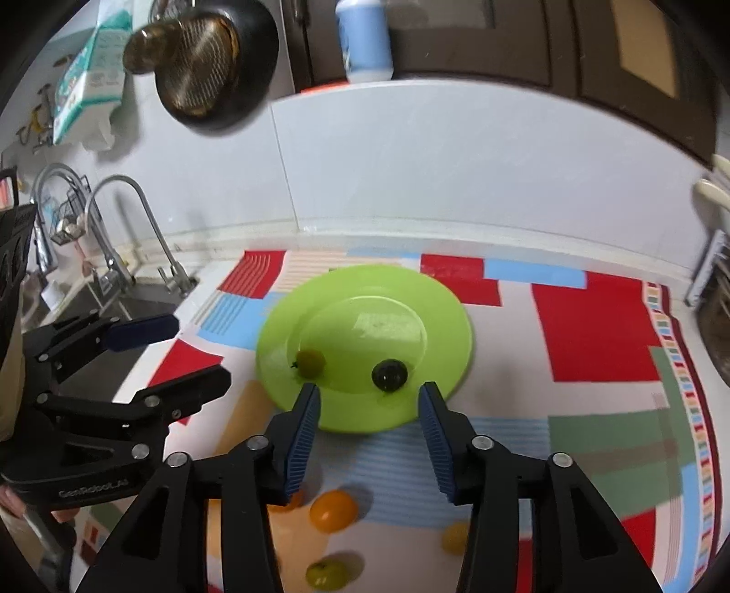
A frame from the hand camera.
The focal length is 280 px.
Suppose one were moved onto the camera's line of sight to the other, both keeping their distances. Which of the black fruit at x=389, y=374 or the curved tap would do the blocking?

the black fruit

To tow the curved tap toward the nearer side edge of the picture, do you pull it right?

no

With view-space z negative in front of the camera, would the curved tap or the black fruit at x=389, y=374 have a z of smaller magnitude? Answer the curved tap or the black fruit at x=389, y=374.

the black fruit

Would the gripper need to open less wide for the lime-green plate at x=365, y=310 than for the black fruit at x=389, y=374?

no

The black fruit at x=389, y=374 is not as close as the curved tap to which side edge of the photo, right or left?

left

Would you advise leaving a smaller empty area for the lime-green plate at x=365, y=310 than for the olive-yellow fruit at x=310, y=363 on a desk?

no

